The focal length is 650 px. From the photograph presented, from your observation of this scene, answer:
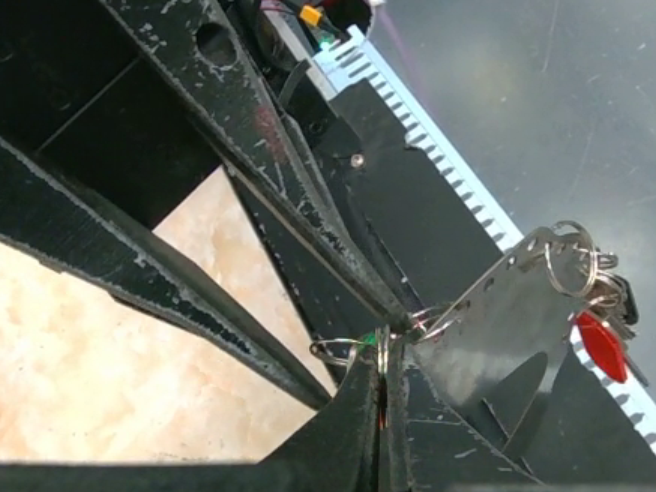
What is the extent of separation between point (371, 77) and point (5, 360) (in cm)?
31.0

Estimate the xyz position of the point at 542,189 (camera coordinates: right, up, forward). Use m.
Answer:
(0.123, 0.032, 0.362)

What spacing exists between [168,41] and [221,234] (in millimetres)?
304

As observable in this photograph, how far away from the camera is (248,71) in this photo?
0.138 m

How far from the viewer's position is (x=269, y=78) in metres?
0.458

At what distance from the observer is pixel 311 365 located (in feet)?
1.208

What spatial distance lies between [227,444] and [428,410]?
287mm

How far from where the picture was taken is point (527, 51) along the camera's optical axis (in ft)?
1.331

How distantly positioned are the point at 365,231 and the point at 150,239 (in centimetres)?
24.8

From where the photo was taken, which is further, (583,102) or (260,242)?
(260,242)

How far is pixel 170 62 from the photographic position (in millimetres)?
133

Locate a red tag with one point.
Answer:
(601, 344)

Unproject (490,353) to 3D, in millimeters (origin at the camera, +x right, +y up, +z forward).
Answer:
(42, -28, 165)

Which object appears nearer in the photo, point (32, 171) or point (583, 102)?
point (32, 171)

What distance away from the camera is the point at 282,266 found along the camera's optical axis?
40.4 cm

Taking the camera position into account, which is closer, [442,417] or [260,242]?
[442,417]

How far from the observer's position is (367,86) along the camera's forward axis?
1.434 feet

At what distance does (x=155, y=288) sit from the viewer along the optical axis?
0.473 ft
